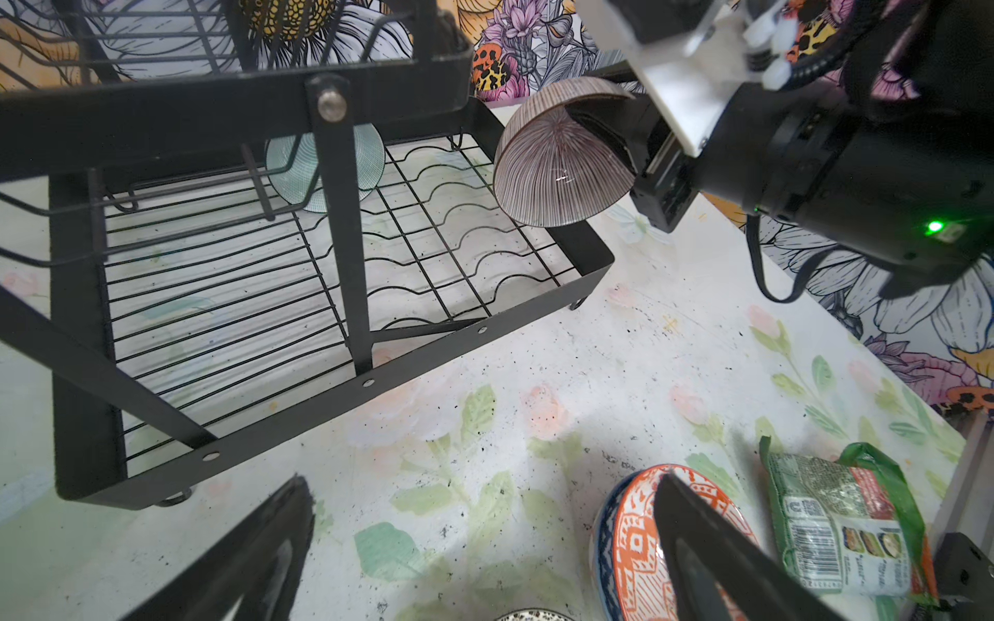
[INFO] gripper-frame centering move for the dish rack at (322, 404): 107 mm left, 78 mm down
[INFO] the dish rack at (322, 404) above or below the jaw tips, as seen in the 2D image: above
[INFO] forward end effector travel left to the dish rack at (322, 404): 121 mm
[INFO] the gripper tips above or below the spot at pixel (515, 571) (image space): above
